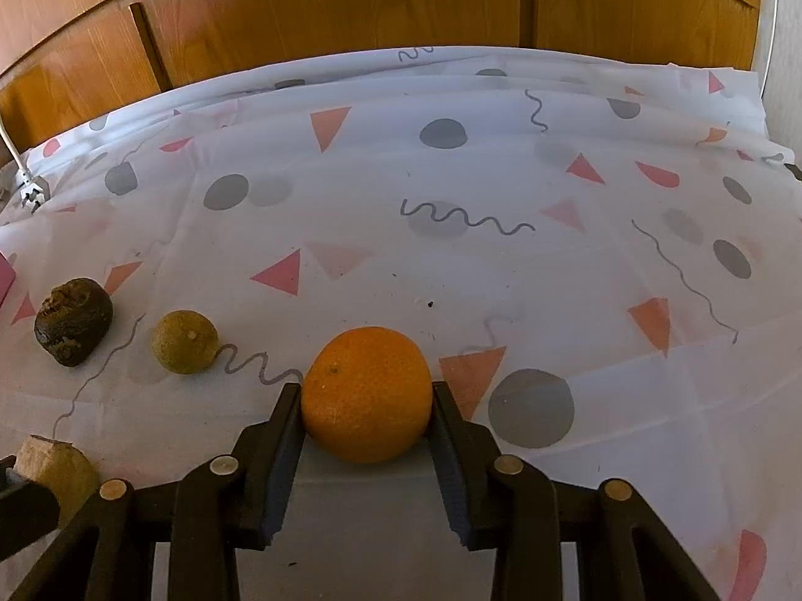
If the arm must approach the orange at 366,396 from the side without crossing over the small yellow-green round fruit at 185,338 in the image, should it come from the left or right?
(A) left (B) right
Answer: B
Putting the small yellow-green round fruit at 185,338 and the orange at 366,396 in a lunchbox without changing their sideways order in the image, on which side does the orange at 366,396 end up: left or right?
(A) right (B) left
Answer: A
